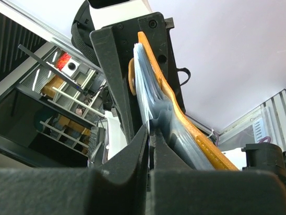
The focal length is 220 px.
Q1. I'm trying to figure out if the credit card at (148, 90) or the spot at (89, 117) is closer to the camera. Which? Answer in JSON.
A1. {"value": "credit card at (148, 90)"}

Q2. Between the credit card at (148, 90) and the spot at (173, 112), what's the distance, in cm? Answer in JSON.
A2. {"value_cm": 2.4}

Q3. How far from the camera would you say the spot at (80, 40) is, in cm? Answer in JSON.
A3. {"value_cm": 29.5}

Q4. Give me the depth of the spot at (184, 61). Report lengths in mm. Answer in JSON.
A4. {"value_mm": 670}

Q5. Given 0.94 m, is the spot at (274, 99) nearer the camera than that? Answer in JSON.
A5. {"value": true}

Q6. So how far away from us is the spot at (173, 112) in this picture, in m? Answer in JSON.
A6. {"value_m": 0.129}

